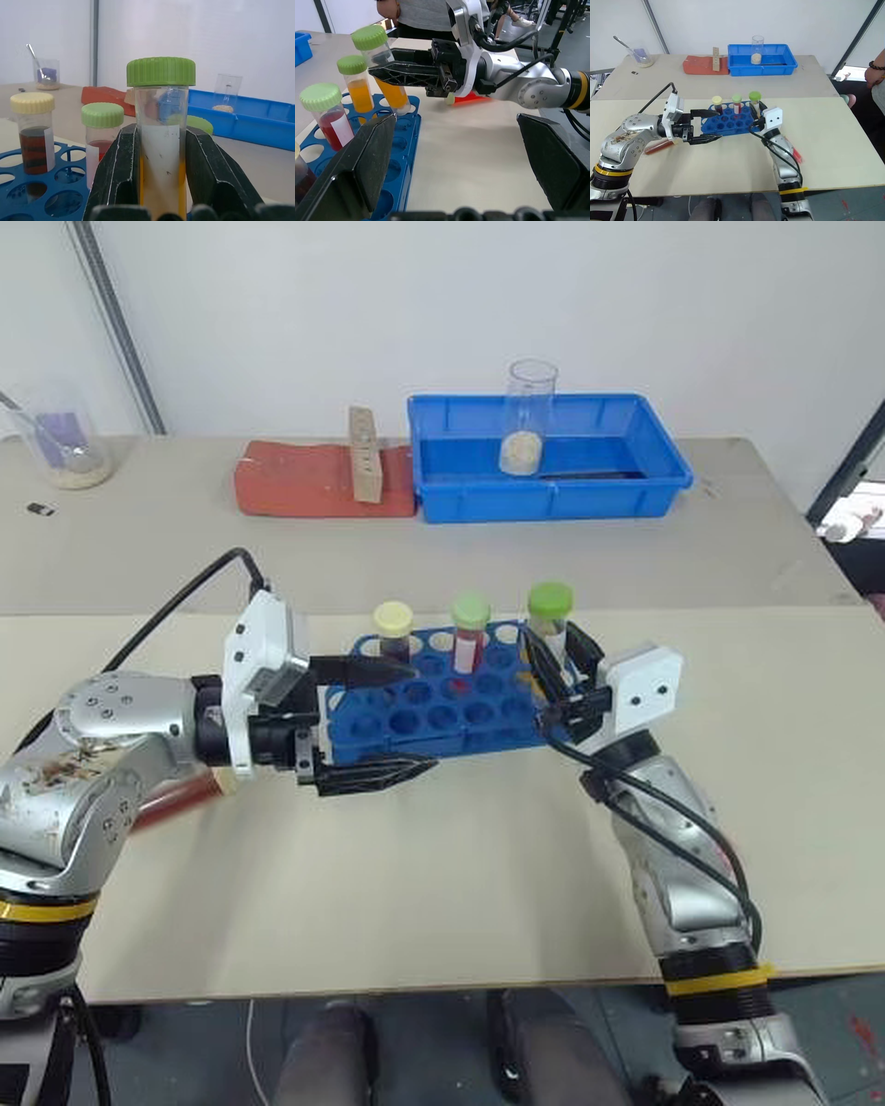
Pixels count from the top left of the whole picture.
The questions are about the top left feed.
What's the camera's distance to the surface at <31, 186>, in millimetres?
approx. 158 mm
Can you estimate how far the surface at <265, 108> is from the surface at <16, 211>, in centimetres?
approx. 61.2 cm
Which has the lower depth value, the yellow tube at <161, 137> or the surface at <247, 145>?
the yellow tube at <161, 137>
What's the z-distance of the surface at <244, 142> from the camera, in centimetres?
approx. 38.2 cm
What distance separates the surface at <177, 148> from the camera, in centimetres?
approx. 8.2 cm
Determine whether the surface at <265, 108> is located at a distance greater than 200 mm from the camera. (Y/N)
Y
